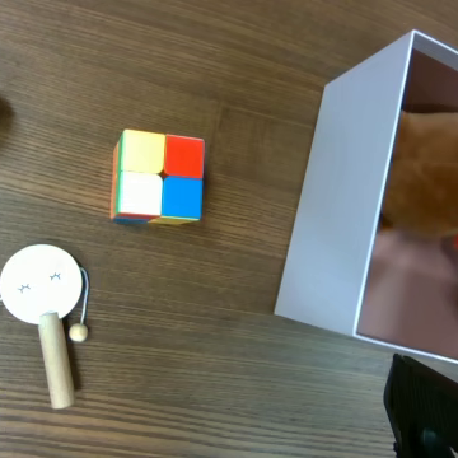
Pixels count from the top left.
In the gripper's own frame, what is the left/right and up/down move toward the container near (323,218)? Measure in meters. right 0.09 meters and down 0.05 meters
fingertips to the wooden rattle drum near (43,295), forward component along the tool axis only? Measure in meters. 0.14 meters
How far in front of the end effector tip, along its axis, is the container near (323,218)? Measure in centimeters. 19 centimeters
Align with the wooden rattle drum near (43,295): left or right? left
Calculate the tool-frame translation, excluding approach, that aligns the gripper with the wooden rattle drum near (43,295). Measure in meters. left 0.09 meters and down 0.08 meters
